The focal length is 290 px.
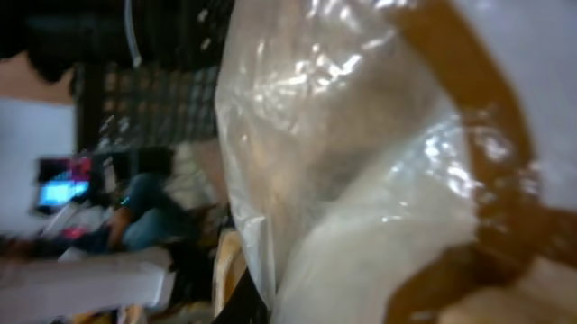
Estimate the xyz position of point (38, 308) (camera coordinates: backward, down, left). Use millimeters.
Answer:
(-318, 162, 272)

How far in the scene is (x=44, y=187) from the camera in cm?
227.0

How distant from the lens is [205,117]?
0.58m

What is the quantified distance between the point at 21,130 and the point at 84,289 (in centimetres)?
309.4

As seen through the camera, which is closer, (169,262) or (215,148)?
(169,262)

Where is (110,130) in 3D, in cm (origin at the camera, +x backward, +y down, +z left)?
(-48.5, -5.0, 29.3)

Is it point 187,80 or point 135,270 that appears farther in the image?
point 187,80

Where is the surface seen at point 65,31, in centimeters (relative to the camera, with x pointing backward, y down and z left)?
(-25.6, -11.5, 19.5)

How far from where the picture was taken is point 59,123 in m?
2.64

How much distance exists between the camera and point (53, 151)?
8.356ft

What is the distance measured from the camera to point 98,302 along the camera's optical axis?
13.90 inches

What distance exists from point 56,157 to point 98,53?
2.68 m

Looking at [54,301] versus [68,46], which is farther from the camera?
[54,301]

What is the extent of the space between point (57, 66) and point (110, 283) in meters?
0.26

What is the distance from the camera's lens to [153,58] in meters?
0.27

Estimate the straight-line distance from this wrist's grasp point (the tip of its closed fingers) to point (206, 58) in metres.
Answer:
0.23

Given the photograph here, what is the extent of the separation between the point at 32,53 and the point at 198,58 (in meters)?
0.15

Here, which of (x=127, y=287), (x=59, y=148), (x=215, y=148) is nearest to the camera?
(x=127, y=287)

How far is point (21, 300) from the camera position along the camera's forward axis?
0.31 m

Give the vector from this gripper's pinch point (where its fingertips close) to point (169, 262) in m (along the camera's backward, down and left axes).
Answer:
(-0.310, 0.107, 0.162)

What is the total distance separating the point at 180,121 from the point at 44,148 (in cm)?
276.8

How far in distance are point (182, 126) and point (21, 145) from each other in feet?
9.47

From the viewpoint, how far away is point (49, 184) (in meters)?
2.28

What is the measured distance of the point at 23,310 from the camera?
0.31m

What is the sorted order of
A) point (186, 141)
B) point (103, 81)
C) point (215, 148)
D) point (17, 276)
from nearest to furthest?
point (17, 276) < point (103, 81) < point (186, 141) < point (215, 148)

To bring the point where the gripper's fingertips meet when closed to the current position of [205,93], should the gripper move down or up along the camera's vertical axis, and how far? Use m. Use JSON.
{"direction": "up", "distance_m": 0.162}
